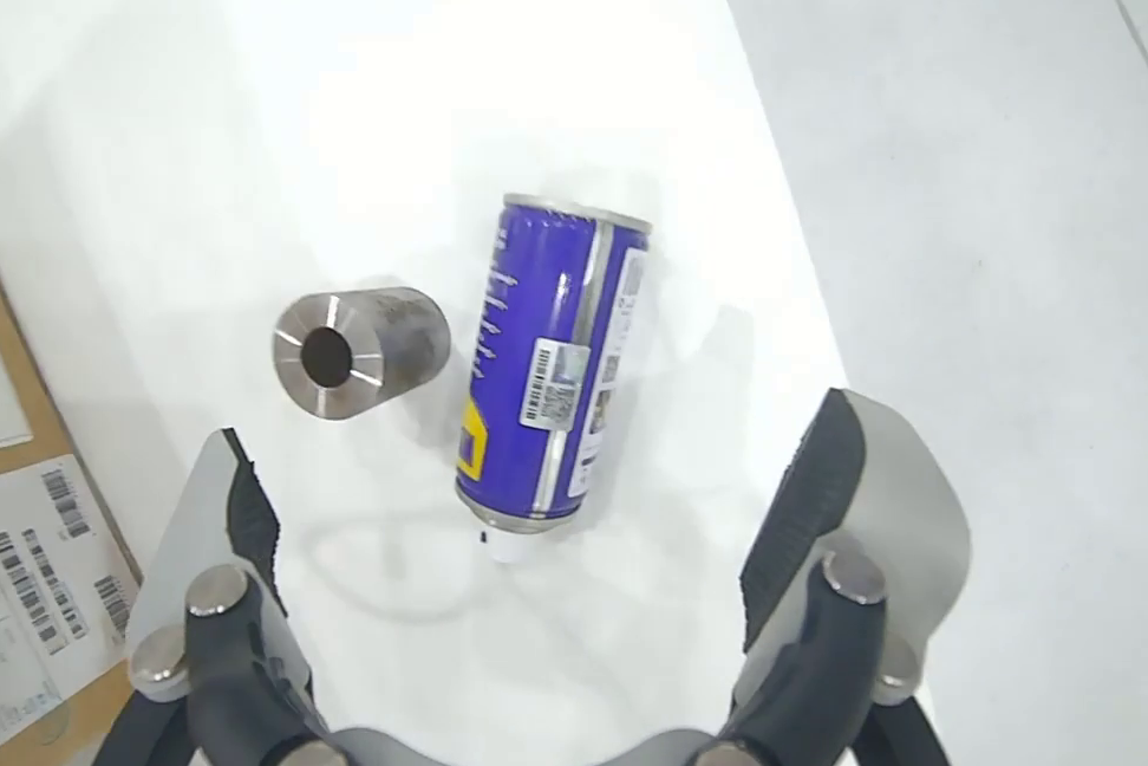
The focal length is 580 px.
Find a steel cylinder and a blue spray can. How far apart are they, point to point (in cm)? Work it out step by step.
Steel cylinder: pixel (361, 338), depth ≈ 16.4 cm
Blue spray can: pixel (548, 364), depth ≈ 15.9 cm
Difference in the image plane ≈ 5.4 cm
Depth difference = 16.4 - 15.9 = 0.5 cm
Straight-line distance = √(difference in the image plane² + depth difference²) = √(5.4² + 0.5²) = 5.4 cm
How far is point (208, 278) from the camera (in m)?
0.235
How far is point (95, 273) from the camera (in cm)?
25.0
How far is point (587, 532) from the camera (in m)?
0.218
